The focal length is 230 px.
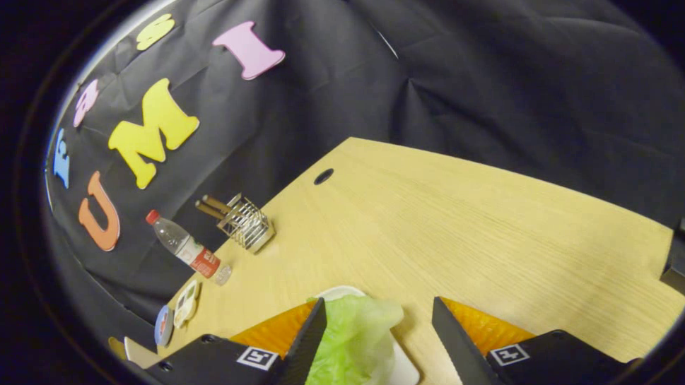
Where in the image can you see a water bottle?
[186, 247]

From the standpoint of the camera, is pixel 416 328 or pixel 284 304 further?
pixel 284 304

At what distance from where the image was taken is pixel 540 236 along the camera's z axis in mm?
128

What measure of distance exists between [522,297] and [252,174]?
0.82m

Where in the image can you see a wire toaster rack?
[244, 223]

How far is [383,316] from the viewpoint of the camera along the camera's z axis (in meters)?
0.15

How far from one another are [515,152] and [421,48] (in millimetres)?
503

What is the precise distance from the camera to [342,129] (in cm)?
81.9

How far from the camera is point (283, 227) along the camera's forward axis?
462 millimetres

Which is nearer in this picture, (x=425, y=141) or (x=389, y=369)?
(x=389, y=369)

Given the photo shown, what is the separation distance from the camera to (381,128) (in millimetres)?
855

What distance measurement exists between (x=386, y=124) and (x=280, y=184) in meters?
0.48

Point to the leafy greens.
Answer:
[353,348]

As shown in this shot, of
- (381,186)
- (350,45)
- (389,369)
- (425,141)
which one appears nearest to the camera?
(389,369)

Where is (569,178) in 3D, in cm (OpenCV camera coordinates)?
(63.1, -5.7, 39.9)

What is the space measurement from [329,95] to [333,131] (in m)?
0.15

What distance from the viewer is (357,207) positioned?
1.133ft

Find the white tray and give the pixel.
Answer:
(407, 376)

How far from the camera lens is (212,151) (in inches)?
27.39

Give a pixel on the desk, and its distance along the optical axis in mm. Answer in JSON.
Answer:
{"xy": [491, 224], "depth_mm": 173}

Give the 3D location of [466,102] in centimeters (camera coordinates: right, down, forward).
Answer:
(38.4, -34.6, 60.4)

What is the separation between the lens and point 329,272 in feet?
0.86
